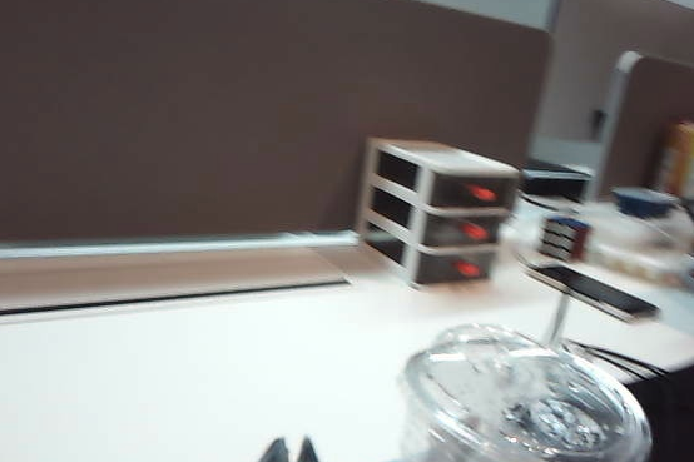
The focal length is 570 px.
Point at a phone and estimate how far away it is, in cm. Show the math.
Position in the image: (620, 304)
Endpoints: (533, 266), (648, 316)
Size in the image = √((648 - 533)² + (316 - 266)²) = 125 px
Real size ≈ 16.2 cm
Distance from the camera = focal length · real size / size in the image = 570 · 16.2 / 125 = 73.9 cm
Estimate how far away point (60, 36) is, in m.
0.549
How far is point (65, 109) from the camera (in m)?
0.574
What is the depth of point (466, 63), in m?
0.809
